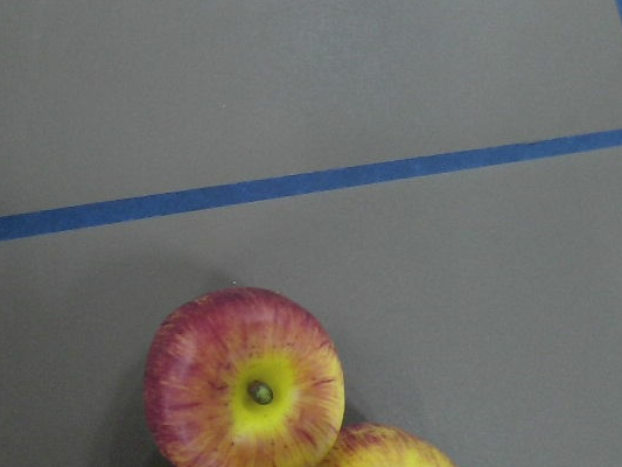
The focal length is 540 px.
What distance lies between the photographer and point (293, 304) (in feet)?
0.631

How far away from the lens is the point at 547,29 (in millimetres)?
308

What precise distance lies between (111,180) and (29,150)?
1.35 inches

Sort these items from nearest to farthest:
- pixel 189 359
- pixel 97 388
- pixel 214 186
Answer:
1. pixel 189 359
2. pixel 97 388
3. pixel 214 186

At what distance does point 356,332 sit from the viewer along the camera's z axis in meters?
0.252

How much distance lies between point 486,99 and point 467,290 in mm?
102

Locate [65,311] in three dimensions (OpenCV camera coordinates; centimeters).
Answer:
(-9.9, 3.1, 21.6)

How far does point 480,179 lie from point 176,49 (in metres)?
0.163

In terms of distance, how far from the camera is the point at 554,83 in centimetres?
30.5

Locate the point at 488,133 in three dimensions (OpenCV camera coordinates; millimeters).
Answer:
(93, -53, 288)

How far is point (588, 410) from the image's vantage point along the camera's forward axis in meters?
0.284

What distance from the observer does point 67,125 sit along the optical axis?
225mm

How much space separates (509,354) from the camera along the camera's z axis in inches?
10.80

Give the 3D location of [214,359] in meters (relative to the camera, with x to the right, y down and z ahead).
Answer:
(-0.031, 0.040, 0.173)

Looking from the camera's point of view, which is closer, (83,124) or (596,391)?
(83,124)

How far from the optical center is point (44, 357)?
0.695 ft

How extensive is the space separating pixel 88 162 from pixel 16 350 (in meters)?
0.080

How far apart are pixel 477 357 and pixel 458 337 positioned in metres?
0.014

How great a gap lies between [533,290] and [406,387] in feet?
0.283

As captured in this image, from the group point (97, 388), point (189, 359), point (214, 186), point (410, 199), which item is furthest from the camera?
point (410, 199)

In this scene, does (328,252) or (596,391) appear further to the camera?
(596,391)

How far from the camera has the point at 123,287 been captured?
0.224 meters
